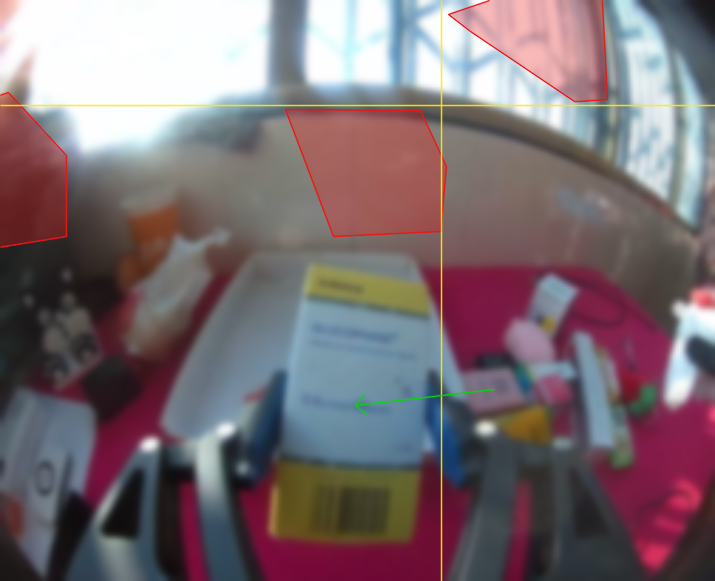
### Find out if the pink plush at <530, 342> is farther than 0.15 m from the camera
yep

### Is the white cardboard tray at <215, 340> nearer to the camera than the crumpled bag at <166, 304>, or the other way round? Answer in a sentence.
Comparing the crumpled bag at <166, 304> and the white cardboard tray at <215, 340>, the smaller distance from the camera belongs to the crumpled bag.

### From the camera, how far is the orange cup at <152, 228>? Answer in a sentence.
The range from the camera to the orange cup at <152, 228> is 0.281 m.

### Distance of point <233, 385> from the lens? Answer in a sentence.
The estimated depth of point <233, 385> from the camera is 0.255 m.

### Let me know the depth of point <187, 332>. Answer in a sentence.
The depth of point <187, 332> is 0.310 m.

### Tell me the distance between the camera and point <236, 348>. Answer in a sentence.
Seen from the camera, point <236, 348> lies at a depth of 0.297 m.

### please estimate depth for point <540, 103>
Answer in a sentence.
From the viewpoint of this photo, point <540, 103> is 0.486 m away.

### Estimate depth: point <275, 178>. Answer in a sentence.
The depth of point <275, 178> is 0.361 m.

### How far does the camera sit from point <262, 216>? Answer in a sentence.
The depth of point <262, 216> is 0.390 m.

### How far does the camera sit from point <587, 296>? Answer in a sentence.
The distance from the camera to point <587, 296> comes out to 0.408 m.

